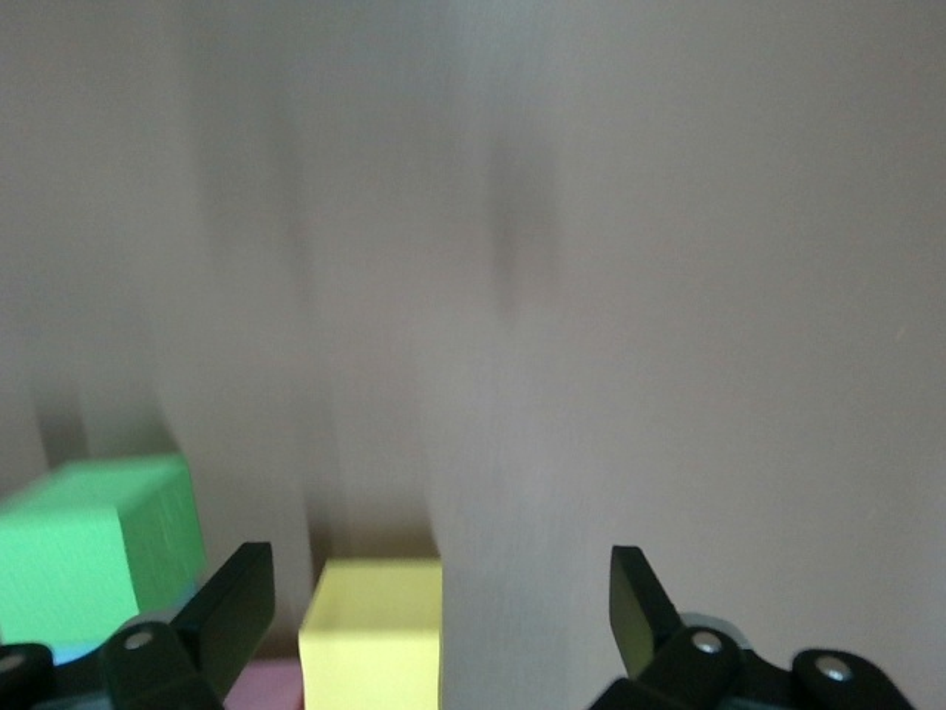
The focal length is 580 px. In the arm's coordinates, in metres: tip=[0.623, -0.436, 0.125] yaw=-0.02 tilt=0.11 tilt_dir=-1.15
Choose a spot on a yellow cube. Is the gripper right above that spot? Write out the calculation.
Yellow cube: pixel (373, 629)
Going straight down, the gripper lands at: (445, 435)
Gap right in the picture ≈ -0.032 m
Gap up in the picture ≈ -0.062 m
Picture right, in the arm's axes = (cos(yaw), sin(yaw)) = (cos(-0.02), sin(-0.02)) = (1.000, -0.020)
Picture up, in the arm's axes = (-sin(yaw), cos(yaw)) = (0.020, 1.000)
Move = gap right × picture right + gap up × picture up = -0.032 × (1.000, -0.020) + (-0.062) × (0.020, 1.000) = (-0.033, -0.061) m
Goal = tip + move = (0.623, -0.436) + (-0.033, -0.061) = (0.590, -0.497) m
Distance to move = √((-0.033)² + (-0.061)²) = 0.069 m
Lined up (within 0.02 m)? 0.069 ≥ 0.02, so no
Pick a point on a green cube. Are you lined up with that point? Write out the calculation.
Green cube: pixel (101, 540)
Going straight down, the gripper lands at: (445, 435)
Gap right in the picture ≈ -0.138 m
Gap up in the picture ≈ -0.018 m
Picture right, in the arm's axes = (cos(yaw), sin(yaw)) = (cos(-0.02), sin(-0.02)) = (1.000, -0.020)
Picture up, in the arm's axes = (-sin(yaw), cos(yaw)) = (0.020, 1.000)
Move = gap right × picture right + gap up × picture up = -0.138 × (1.000, -0.020) + (-0.018) × (0.020, 1.000) = (-0.138, -0.015) m
Goal = tip + move = (0.623, -0.436) + (-0.138, -0.015) = (0.485, -0.451) m
Distance to move = √((-0.138)² + (-0.015)²) = 0.139 m
Lined up (within 0.02 m)? 0.139 ≥ 0.02, so no
